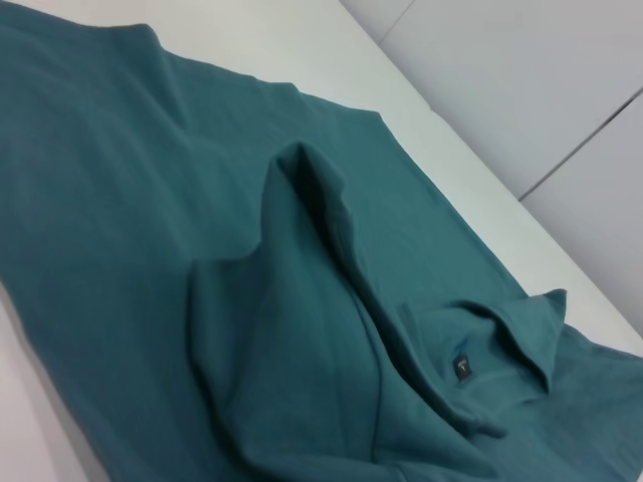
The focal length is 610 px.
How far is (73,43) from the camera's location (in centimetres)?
38.3

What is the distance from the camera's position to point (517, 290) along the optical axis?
61.6 cm

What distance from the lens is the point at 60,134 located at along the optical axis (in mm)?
312

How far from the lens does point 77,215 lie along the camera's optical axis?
0.279 meters

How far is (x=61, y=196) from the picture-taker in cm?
28.2

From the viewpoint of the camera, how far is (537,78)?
968 millimetres

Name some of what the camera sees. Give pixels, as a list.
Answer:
- label (461, 363)

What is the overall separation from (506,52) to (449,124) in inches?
5.59

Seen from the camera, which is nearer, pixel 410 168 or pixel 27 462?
pixel 27 462

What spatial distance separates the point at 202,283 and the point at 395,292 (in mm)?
184

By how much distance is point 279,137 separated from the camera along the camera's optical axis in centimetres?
49.2

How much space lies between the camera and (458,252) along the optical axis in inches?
23.00

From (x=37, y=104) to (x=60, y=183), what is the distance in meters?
0.058

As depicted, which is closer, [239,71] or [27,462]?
[27,462]

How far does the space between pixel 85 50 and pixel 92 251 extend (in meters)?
0.178

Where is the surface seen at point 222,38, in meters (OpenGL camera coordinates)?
(-0.086, 0.194, -0.576)

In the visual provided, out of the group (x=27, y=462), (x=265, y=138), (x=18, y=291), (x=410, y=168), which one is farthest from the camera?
(x=410, y=168)

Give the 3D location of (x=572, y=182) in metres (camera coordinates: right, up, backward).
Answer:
(0.394, 0.097, -0.945)
